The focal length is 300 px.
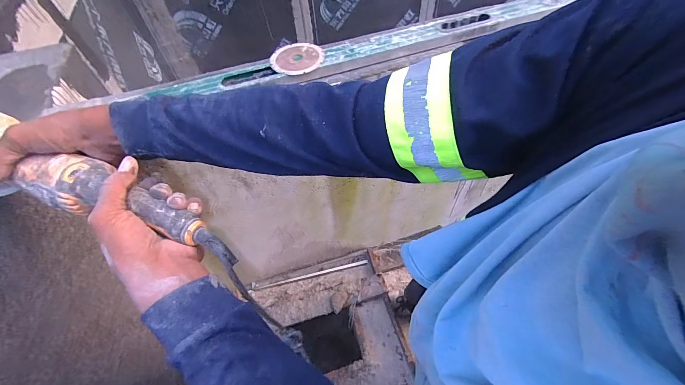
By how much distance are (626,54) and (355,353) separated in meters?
1.293

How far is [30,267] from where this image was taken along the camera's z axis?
42.8 cm

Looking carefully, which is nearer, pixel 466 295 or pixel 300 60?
pixel 466 295

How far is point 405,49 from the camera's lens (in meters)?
0.604

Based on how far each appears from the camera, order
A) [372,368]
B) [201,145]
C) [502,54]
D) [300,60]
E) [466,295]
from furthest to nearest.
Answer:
[372,368] → [300,60] → [201,145] → [466,295] → [502,54]

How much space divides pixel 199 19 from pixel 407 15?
139.8cm

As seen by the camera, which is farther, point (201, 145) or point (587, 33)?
point (201, 145)

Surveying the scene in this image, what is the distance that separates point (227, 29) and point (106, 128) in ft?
6.140

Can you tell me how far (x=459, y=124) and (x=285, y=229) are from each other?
78.7cm

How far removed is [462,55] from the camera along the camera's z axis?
8.95 inches

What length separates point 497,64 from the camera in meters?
0.207

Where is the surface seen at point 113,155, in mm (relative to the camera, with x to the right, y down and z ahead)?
(-260, -42, 343)

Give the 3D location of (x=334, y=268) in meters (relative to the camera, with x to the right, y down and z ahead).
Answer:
(-0.030, 0.295, 1.175)

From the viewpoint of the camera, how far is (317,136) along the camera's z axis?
272mm

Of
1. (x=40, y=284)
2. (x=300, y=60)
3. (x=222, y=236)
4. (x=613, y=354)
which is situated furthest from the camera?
(x=222, y=236)

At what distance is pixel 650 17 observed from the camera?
0.496ft

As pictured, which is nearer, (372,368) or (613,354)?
(613,354)

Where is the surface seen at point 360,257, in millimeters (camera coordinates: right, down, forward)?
(70, 259, 1195)

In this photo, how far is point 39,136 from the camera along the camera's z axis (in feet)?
0.997

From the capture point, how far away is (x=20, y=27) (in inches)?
33.83

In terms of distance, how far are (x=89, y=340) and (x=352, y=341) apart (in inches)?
37.52

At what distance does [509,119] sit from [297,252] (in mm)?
934

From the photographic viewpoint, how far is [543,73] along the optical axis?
0.188 metres
